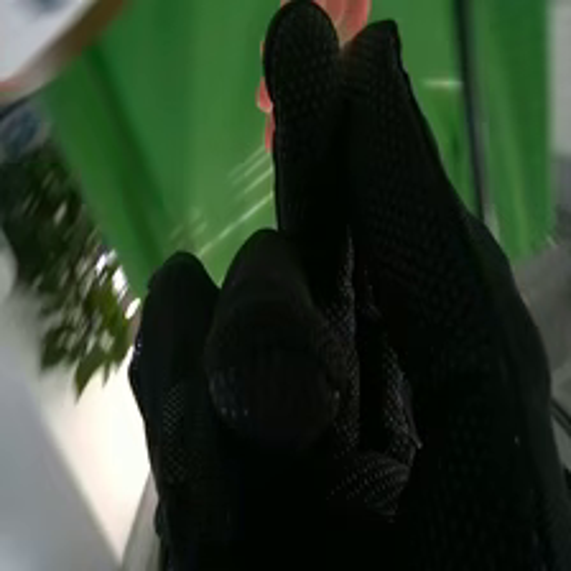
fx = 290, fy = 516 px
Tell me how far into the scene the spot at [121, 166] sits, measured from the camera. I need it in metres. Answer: 1.233 metres.
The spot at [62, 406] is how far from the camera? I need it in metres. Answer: 2.315 metres.
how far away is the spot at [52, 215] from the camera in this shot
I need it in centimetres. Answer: 229.8 centimetres.
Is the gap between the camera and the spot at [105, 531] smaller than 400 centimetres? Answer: Yep.
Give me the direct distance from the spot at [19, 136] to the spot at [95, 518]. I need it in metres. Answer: 1.805 metres.
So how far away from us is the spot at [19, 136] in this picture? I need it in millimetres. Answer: 2211 millimetres.
